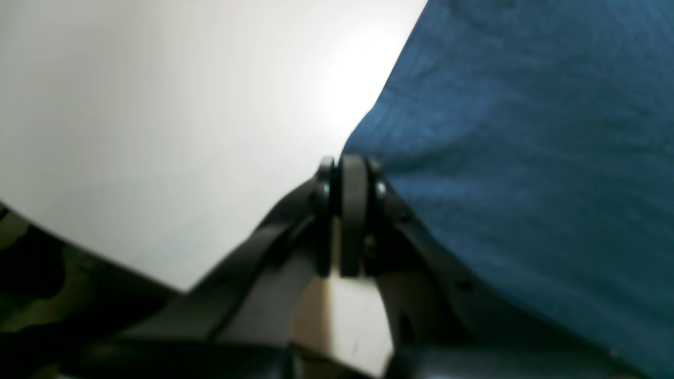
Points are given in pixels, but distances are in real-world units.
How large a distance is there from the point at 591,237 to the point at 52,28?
1.114ft

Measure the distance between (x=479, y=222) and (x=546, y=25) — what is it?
14.4 centimetres

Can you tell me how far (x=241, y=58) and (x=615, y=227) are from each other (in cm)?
24.4

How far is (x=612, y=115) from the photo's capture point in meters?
0.18

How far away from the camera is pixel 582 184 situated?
0.551 feet

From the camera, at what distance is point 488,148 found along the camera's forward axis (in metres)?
0.17

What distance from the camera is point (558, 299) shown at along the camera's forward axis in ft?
0.51

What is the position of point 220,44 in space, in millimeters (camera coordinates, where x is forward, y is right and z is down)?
(177, -76, -92)

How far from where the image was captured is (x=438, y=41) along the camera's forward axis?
184 millimetres

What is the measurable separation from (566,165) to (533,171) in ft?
0.07

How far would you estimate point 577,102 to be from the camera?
0.586ft

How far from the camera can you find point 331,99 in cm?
17.3

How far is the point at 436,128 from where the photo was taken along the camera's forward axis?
16.9 centimetres

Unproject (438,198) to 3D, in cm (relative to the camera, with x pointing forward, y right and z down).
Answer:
(16.1, 5.4, 0.3)

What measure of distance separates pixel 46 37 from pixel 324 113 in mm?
171

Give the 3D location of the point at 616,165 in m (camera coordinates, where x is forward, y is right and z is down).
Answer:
(0.171, 0.166, -0.017)

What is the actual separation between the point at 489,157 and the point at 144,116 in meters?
0.20

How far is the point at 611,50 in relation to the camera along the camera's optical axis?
187 millimetres
